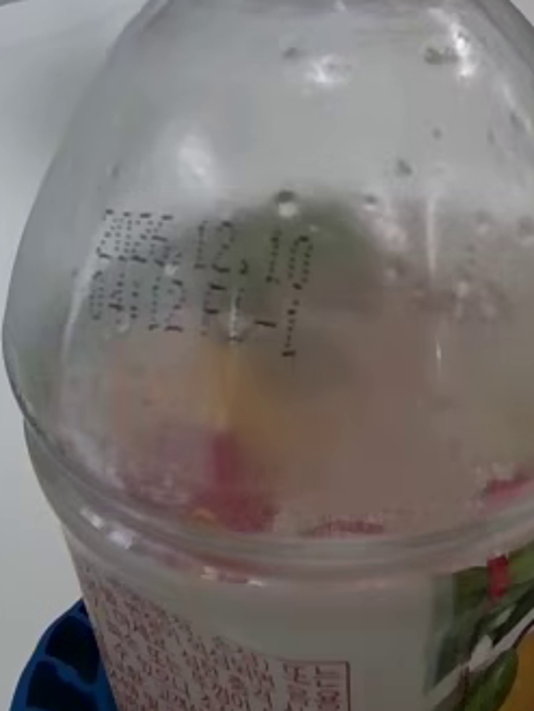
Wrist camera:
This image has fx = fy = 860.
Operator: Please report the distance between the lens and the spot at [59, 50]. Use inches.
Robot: 28.2
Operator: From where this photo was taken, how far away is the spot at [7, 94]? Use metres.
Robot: 0.654
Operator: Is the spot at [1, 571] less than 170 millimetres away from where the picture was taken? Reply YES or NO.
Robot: NO
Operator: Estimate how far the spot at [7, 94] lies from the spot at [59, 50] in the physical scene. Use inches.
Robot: 3.5
